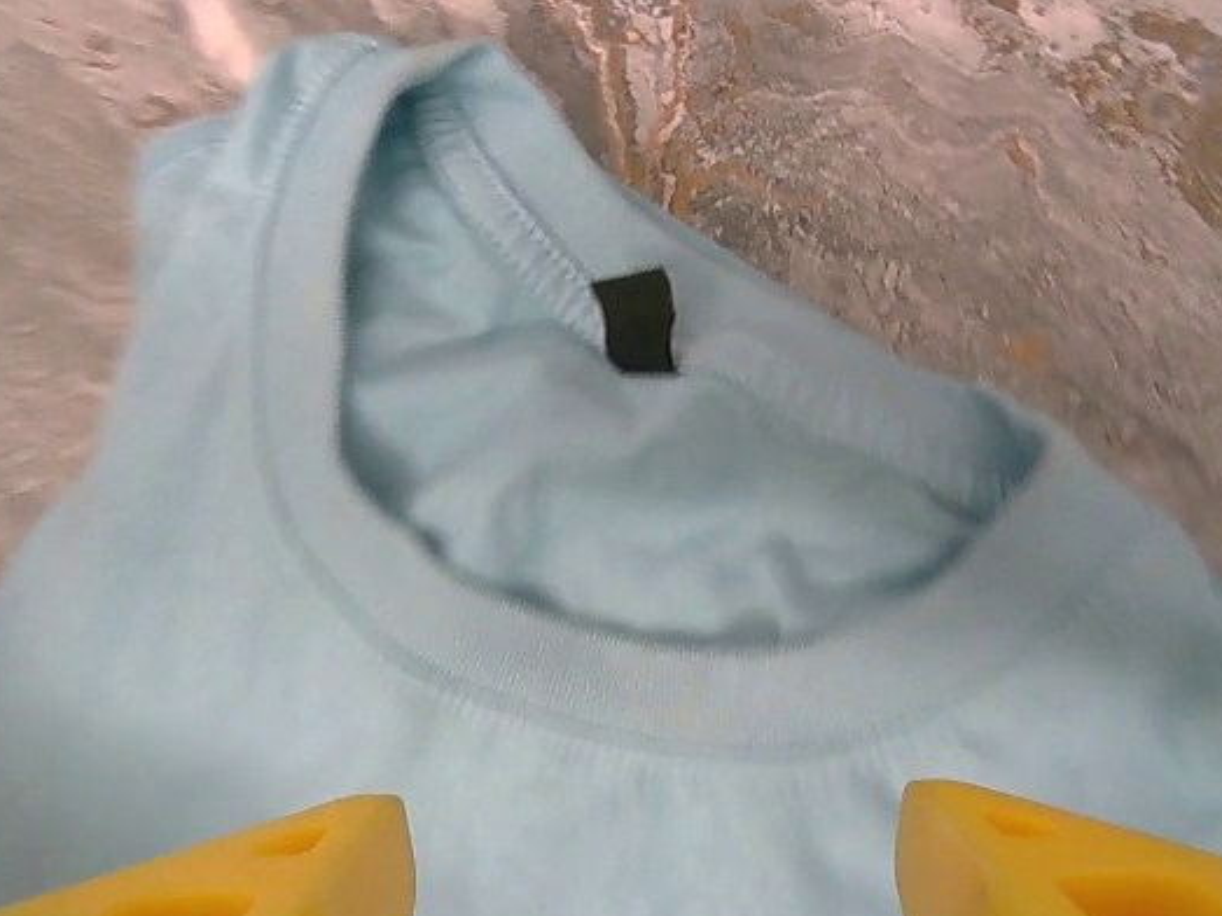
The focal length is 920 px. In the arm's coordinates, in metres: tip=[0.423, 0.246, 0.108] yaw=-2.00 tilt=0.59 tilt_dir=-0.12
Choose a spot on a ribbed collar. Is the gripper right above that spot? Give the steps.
Ribbed collar: at (594, 660)
Going straight down, the gripper lands at: (729, 730)
Gap right in the picture: about -0.024 m
Gap up in the picture: about 0.012 m
Picture right, in the arm's axes = (cos(yaw), sin(yaw)) = (cos(-2.00), sin(-2.00)) = (-0.416, -0.909)
Picture up, in the arm's axes = (-sin(yaw), cos(yaw)) = (0.909, -0.416)
Move = gap right * picture right + gap up * picture up = -0.024 * (-0.416, -0.909) + 0.012 * (0.909, -0.416) = (0.021, 0.017) m
Goal = tip + move = (0.423, 0.246) + (0.021, 0.017) = (0.444, 0.263) m
Length of the move = sqrt(0.021^2 + 0.017^2) = 0.027 m
Lined up (within 0.02 m)? 0.027 >= 0.02, so no
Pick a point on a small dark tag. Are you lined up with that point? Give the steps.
Small dark tag: at (639, 318)
Going straight down, the gripper lands at: (729, 730)
Gap right in the picture: about -0.014 m
Gap up in the picture: about 0.073 m
Picture right, in the arm's axes = (cos(yaw), sin(yaw)) = (cos(-2.00), sin(-2.00)) = (-0.416, -0.909)
Picture up, in the arm's axes = (-sin(yaw), cos(yaw)) = (0.909, -0.416)
Move = gap right * picture right + gap up * picture up = -0.014 * (-0.416, -0.909) + 0.073 * (0.909, -0.416) = (0.072, -0.018) m
Goal = tip + move = (0.423, 0.246) + (0.072, -0.018) = (0.495, 0.228) m
Length of the move = sqrt(0.072^2 + (-0.018)^2) = 0.074 m
Lined up (within 0.02 m)? 0.074 >= 0.02, so no
